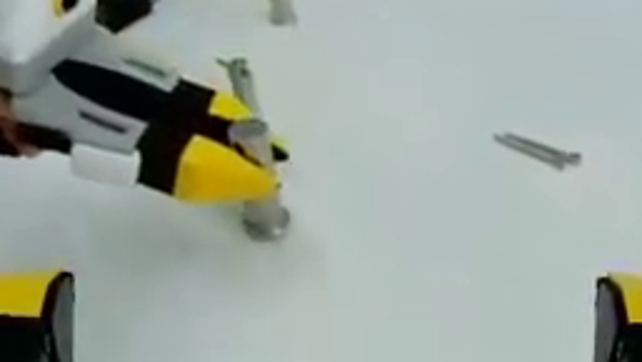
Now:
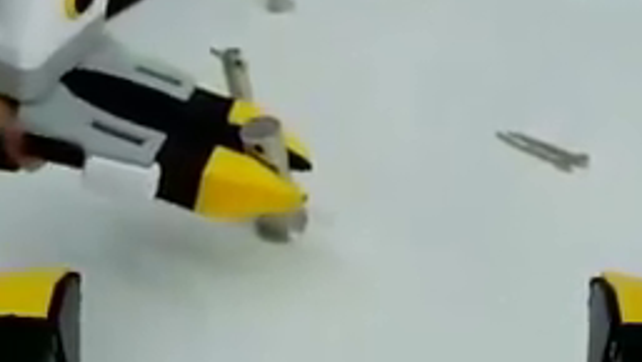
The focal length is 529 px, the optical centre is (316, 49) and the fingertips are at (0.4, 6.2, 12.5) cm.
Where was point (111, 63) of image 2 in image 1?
[99, 56]
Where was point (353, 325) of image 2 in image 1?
[348, 317]
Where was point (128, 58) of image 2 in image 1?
[116, 51]
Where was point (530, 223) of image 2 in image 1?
[524, 219]
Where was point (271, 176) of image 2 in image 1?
[252, 167]
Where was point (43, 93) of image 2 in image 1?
[35, 85]
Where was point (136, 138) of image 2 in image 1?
[119, 127]
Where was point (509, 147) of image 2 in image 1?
[504, 147]
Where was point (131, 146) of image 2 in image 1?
[114, 134]
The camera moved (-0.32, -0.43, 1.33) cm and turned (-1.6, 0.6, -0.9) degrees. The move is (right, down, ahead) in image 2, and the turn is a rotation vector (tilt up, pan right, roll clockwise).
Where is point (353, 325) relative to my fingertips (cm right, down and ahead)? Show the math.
In image 1: (348, 317)
Lens distortion: too large to triangulate
Depth: about 20.5 cm
Right of the camera: about 1.6 cm
Down from the camera: about 11.9 cm
Offset = (right, down, depth) - fingertips = (1.6, 11.9, 20.5) - (0.4, 6.2, 12.5) = (1.2, 5.7, 8.0) cm
Between the fingers? no
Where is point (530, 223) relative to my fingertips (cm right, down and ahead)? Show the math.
In image 1: (524, 219)
Lens distortion: significant, but it mostly cancels in the depth
Without the rotation = (524, 219) rotated by (1.6, -0.6, 0.9) degrees = (513, 205)
Parallax in y = 205 - 223 = -18 px
Pixels from centre = 205 - 49 = 156 px
Depth = (focal length * move down - pixels from centre * move ahead) / parallax = (529 * (-0.43) - 156 * 1.33) / (-18) = (-227.47 - 207.48) / (-18) = -434.95 / (-18) = 24.2 cm
Right of the camera: about 10.8 cm
Down from the camera: about 8.8 cm
Offset = (right, down, depth) - fingertips = (10.8, 8.8, 24.2) - (0.4, 6.2, 12.5) = (10.4, 2.6, 11.7) cm
Between the fingers? no
